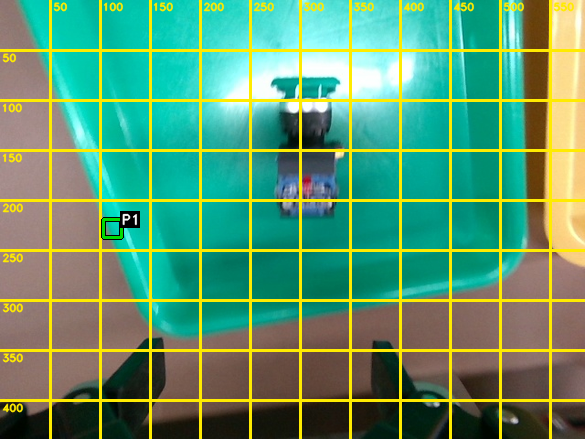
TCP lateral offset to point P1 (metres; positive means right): -0.101
